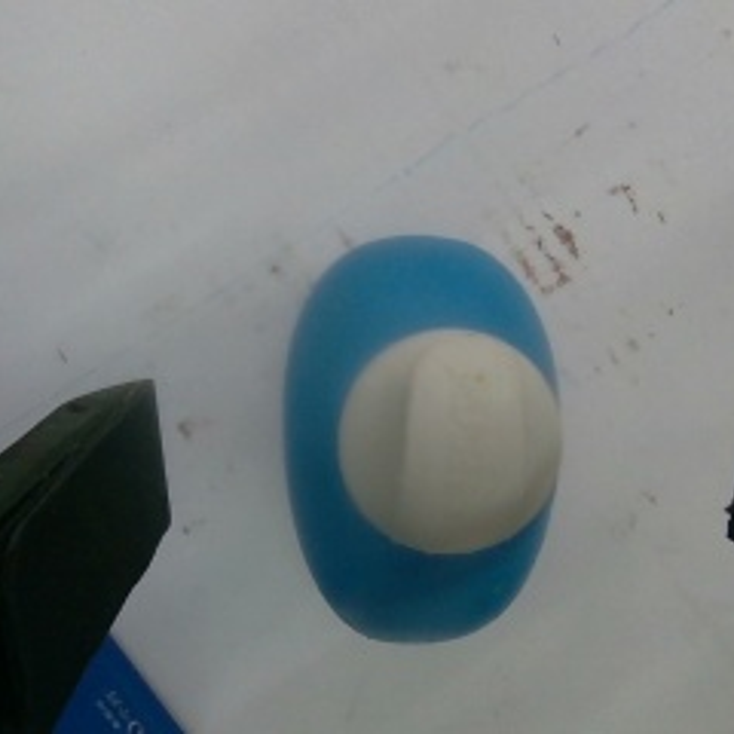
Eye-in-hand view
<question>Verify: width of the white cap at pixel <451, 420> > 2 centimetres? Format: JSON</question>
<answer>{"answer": true}</answer>
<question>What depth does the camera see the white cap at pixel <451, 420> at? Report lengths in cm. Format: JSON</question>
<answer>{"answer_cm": 9}</answer>
